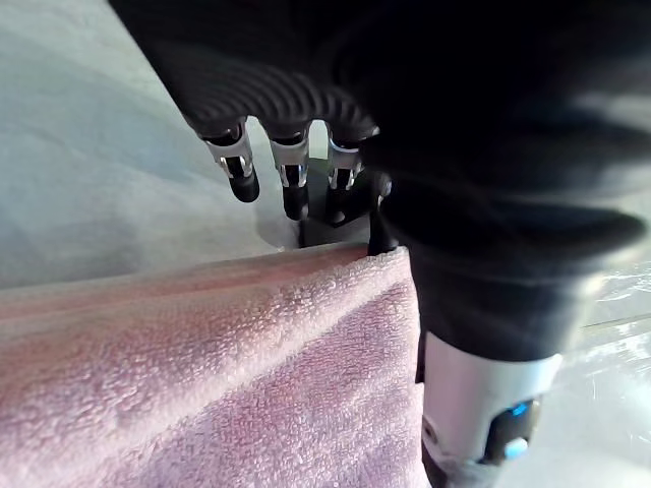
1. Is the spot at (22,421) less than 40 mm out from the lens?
No.
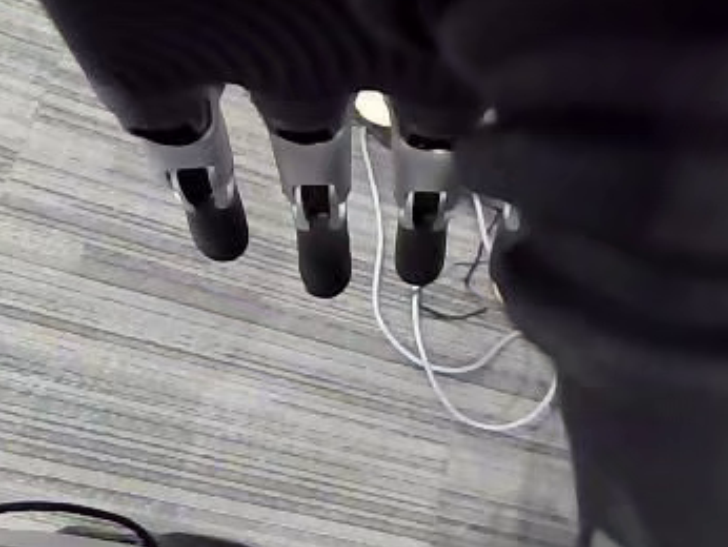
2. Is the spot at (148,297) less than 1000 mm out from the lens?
Yes.
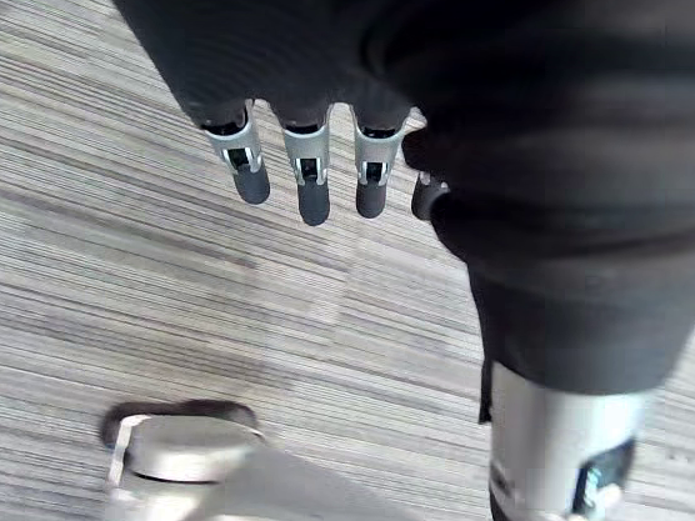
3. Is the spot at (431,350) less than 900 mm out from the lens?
Yes.
